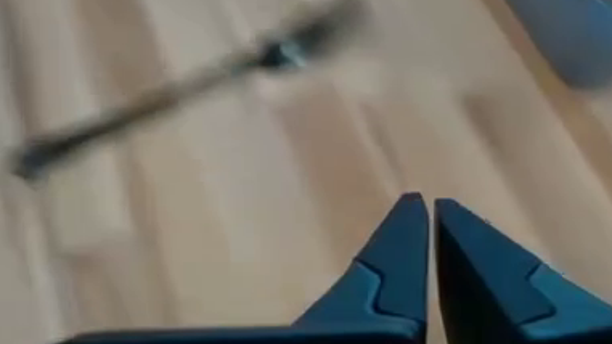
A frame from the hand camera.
Prompt: If I'm looking through this camera, how far away is pixel (540, 282)? No need to be exact.
Response: 7 centimetres

Prompt: Which is nearer to us in this shot, pixel (503, 278) or the black fork @ (174, 94)?
Response: pixel (503, 278)

Prompt: distance from pixel (540, 282) to the black fork @ (174, 94)? No need to be exact.
Response: 27 centimetres

